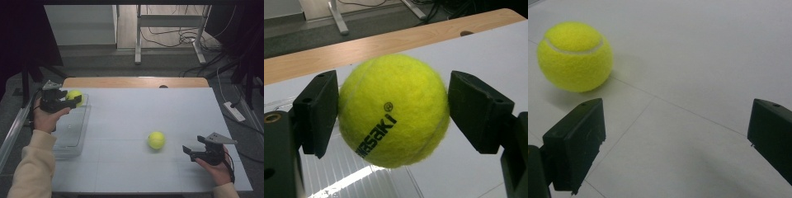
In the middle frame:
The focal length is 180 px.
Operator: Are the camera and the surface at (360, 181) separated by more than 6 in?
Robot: yes
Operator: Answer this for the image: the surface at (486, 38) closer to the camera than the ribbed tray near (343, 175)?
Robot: no
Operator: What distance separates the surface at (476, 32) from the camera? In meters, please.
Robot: It's about 0.532 m away.
